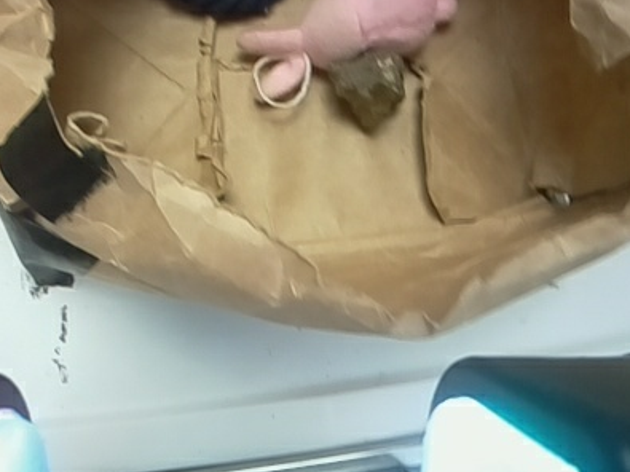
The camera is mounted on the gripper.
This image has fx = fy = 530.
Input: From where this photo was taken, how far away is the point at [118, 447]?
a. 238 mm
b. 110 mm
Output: a.
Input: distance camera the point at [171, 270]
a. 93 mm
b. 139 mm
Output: b.
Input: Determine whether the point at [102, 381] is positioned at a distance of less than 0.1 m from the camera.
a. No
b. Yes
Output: a.
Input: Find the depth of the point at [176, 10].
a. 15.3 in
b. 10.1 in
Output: b.
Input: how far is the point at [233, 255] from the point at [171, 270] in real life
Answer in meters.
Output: 0.020 m
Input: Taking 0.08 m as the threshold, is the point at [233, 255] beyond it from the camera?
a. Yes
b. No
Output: a.
